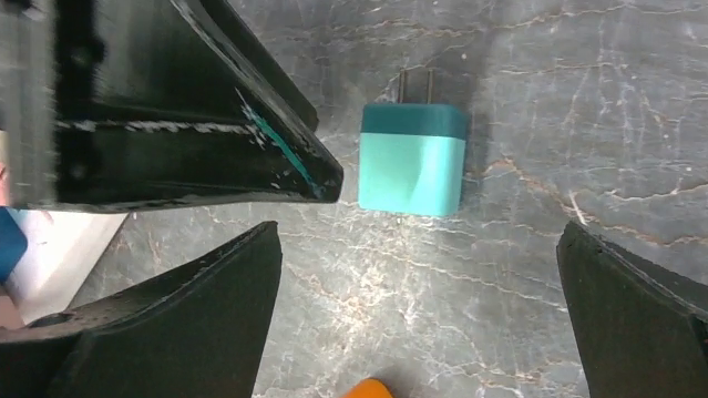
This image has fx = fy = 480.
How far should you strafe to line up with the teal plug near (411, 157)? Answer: 3 mm to the left.
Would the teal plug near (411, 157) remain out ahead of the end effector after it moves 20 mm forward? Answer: Yep.
